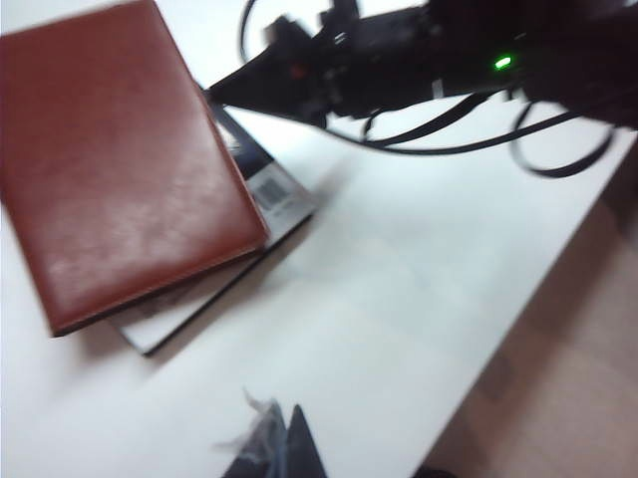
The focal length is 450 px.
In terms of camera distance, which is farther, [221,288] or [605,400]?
[605,400]

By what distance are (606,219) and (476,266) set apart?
4.423 ft

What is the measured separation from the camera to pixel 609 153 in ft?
1.711

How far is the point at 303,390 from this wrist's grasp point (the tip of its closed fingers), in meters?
0.255

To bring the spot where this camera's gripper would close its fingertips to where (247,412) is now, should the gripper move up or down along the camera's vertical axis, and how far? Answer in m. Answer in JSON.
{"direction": "down", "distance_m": 0.085}

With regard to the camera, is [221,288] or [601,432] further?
[601,432]

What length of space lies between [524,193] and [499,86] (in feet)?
0.773

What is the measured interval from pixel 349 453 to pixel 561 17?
0.302 m

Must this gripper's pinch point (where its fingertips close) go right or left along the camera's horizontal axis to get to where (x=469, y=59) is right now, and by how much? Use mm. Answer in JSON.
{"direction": "right", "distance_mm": 87}

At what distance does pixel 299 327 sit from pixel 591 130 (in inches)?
16.47

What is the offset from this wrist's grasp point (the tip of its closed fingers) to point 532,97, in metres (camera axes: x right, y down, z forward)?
(0.119, -0.115, 0.148)

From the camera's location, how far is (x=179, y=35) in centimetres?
42.4

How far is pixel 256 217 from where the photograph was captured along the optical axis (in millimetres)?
329

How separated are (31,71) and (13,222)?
11.7cm

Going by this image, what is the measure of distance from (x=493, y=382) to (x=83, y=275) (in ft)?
3.766

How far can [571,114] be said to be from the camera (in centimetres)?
23.3

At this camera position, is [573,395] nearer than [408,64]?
No

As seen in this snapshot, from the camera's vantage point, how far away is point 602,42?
0.687 ft

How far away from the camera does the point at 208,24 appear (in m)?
0.437

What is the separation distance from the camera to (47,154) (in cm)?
30.6

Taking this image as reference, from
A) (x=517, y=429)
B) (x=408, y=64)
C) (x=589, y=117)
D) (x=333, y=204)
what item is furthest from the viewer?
(x=517, y=429)

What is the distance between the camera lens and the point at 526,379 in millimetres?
1229

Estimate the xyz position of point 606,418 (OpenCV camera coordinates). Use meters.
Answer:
(0.764, 0.490, 1.242)

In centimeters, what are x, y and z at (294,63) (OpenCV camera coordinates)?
(-2.0, -11.0, 28.1)

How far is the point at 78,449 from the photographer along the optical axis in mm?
290

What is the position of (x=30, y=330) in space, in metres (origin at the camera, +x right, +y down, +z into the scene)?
(-0.200, 0.061, 0.306)

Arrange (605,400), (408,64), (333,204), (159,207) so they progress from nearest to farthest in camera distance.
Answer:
1. (408,64)
2. (159,207)
3. (333,204)
4. (605,400)
